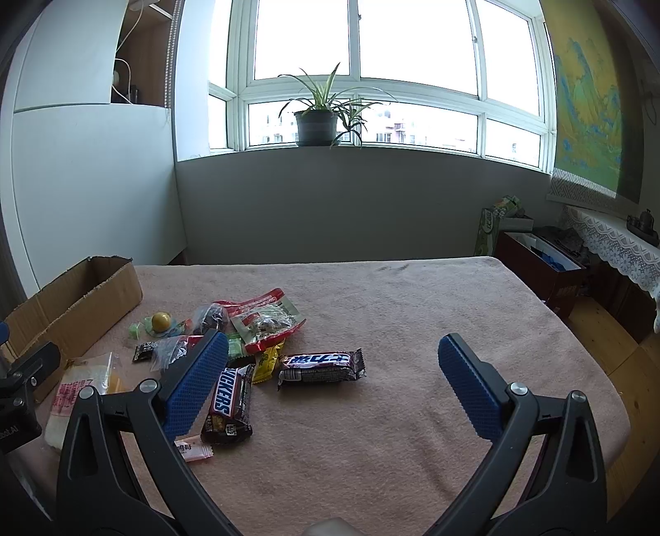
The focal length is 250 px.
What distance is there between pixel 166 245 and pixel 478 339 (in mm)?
861

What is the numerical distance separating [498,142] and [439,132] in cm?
50.8

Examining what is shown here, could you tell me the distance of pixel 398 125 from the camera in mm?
1401

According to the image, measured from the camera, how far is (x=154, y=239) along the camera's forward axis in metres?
0.641

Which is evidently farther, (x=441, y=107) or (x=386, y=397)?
(x=441, y=107)

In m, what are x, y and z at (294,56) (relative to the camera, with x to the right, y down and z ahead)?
(-0.225, -1.259, 1.188)

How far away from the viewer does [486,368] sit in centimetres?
7.3

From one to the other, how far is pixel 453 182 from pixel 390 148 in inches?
10.21

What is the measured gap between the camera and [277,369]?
0.703 feet

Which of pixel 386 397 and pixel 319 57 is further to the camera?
pixel 319 57

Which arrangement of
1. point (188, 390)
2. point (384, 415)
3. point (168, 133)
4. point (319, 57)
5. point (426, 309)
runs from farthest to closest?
1. point (319, 57)
2. point (168, 133)
3. point (426, 309)
4. point (384, 415)
5. point (188, 390)

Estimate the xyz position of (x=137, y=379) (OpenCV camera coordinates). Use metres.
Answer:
(-0.196, 0.121, 0.179)

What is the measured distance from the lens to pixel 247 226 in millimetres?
832

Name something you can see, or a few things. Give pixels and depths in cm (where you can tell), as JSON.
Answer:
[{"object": "small pink candy", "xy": [191, 449], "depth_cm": 12.8}, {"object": "table", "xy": [412, 313], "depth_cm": 29.5}, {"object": "potted plant", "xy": [317, 120], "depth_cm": 70.3}, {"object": "lace-covered shelf", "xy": [610, 243]}, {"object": "dark chocolate bar", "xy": [322, 364], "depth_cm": 20.2}]

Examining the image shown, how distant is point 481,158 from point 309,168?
61.7 centimetres

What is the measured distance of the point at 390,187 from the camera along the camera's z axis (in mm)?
796

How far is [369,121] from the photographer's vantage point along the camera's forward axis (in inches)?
54.54

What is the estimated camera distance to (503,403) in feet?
0.179
